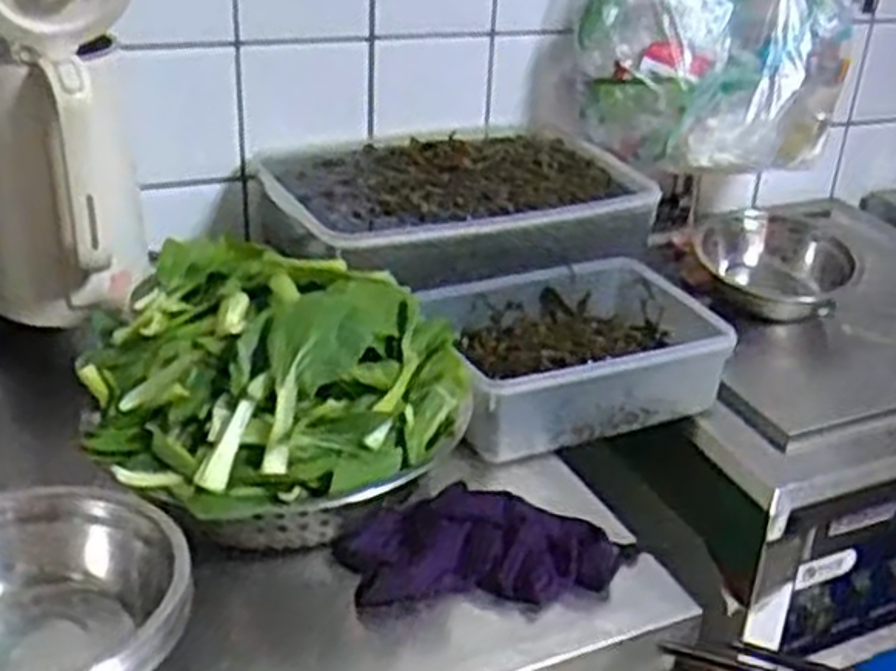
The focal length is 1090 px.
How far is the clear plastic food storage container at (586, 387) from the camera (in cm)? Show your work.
Edges: (472, 397), (736, 336)
Real size ≈ 26.5 cm
Size in the image = sqrt((736 - 472)^2 + (397 - 336)^2) = 271 px
Distance = focal length * real size / size in the image = 1090 * 26.5 / 271 = 106.6 cm
